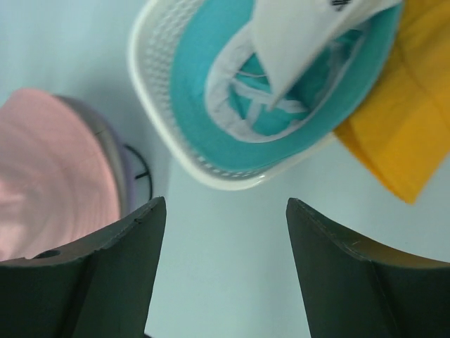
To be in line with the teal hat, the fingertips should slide 0.8 centimetres to the left.
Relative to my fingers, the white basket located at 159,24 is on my left.
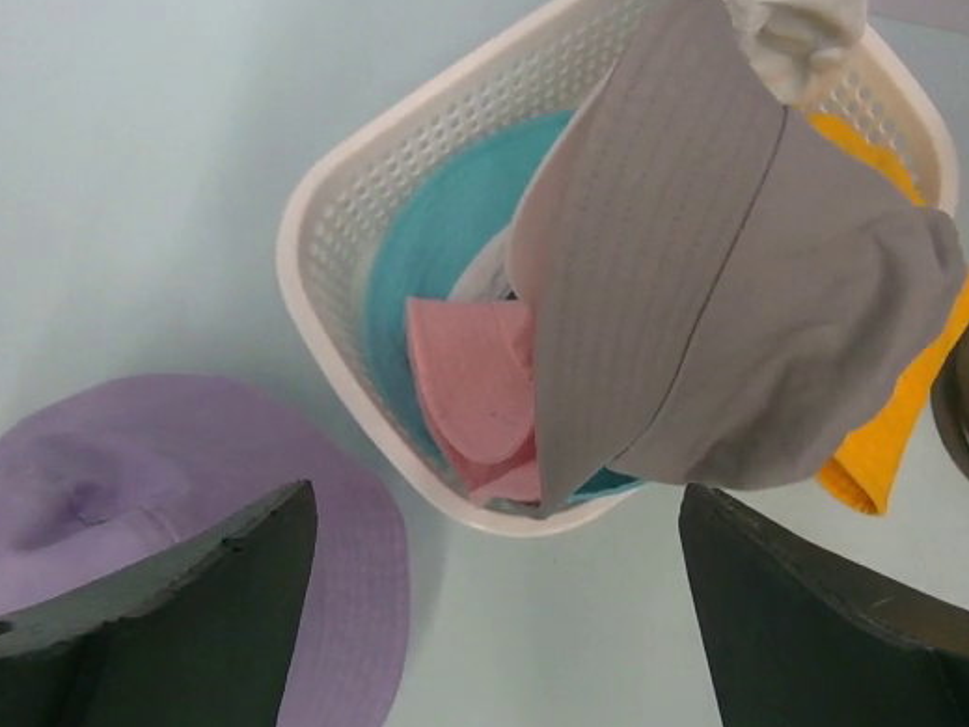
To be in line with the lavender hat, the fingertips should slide 12.9 centimetres to the left.
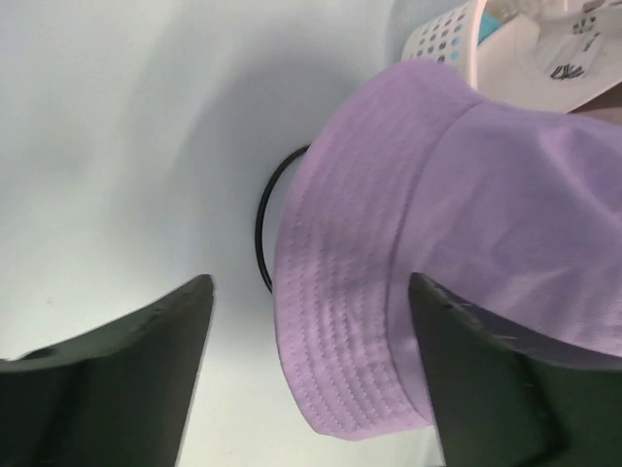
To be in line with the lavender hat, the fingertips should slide 5.8 centimetres to the right.
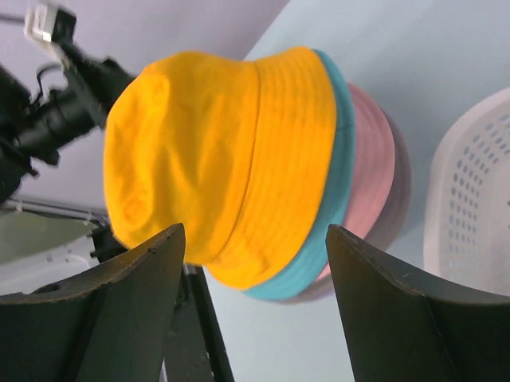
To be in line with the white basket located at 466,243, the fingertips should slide 17.7 centimetres to the right.
